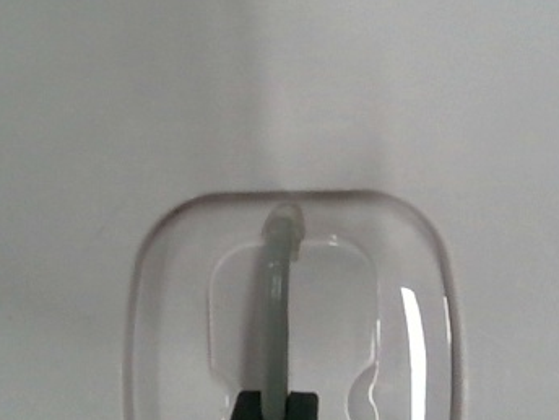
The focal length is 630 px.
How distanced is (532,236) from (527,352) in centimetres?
3.5

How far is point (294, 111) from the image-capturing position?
0.574 feet

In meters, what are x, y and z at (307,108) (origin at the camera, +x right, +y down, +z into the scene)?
(0.008, -0.028, 0.175)

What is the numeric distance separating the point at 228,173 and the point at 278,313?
0.041m

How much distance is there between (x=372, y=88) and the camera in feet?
0.573

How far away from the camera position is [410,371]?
0.188 m

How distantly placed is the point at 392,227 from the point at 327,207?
0.065 ft

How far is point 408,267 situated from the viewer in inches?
7.27

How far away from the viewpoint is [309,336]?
0.612 feet

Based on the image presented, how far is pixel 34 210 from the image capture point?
0.577 feet

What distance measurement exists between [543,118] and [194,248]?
0.107 metres

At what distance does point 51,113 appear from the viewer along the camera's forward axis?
0.173 meters

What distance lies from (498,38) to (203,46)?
0.082 m

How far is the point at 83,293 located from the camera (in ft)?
0.587

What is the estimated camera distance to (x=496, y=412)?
187mm

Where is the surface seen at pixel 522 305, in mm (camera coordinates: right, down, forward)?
(73, 28, 184)

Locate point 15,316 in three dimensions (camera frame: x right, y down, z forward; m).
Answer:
(-0.073, 0.030, 0.179)
